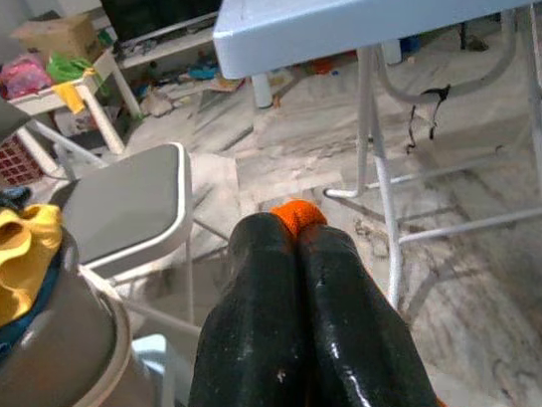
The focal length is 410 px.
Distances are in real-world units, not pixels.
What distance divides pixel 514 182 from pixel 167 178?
967mm

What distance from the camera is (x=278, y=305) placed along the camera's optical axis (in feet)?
0.209

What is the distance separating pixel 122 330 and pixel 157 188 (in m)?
0.373

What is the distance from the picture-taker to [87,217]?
2.783 feet

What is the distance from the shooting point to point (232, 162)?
162.3 centimetres

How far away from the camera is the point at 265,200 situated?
1.379 m

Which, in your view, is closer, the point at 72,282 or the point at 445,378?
the point at 72,282

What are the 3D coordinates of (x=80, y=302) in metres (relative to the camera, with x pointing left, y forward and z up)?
(0.234, 0.484, -0.121)

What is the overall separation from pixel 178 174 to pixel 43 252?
45.2 centimetres

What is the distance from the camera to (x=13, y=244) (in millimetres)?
408

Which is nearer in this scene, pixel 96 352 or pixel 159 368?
pixel 96 352

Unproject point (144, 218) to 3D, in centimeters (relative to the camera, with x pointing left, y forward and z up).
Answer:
(24.6, 77.9, -3.0)

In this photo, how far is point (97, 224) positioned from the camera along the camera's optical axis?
810 mm

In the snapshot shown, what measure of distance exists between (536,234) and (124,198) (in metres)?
0.992

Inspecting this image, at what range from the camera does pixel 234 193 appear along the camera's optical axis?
145.4 cm

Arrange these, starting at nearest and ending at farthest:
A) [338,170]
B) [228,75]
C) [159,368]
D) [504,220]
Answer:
[228,75] < [159,368] < [504,220] < [338,170]

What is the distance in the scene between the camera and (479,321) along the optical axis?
2.864ft

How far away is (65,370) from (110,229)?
0.387 metres

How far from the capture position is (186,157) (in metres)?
0.948

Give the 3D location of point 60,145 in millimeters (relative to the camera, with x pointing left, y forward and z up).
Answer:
(522, 989, 142)

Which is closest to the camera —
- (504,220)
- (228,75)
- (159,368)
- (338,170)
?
(228,75)

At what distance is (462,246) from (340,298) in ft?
3.560
